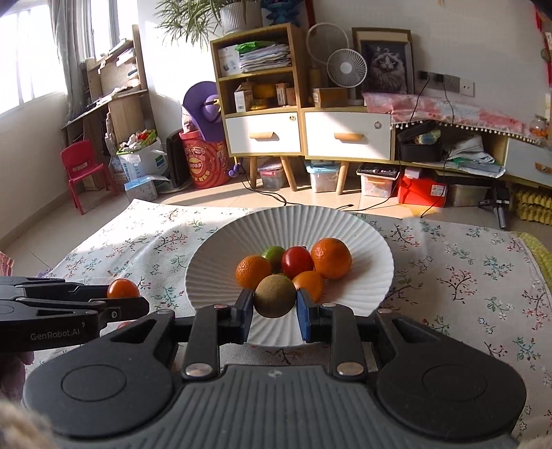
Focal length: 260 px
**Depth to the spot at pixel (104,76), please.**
Roughly 59.4 in

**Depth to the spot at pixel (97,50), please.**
Roughly 53.9 in

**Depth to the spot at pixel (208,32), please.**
Roughly 37.9 in

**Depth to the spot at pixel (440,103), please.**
Roughly 29.2 in

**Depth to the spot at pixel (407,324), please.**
Roughly 3.0 in

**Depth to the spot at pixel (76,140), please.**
Roughly 62.5 in

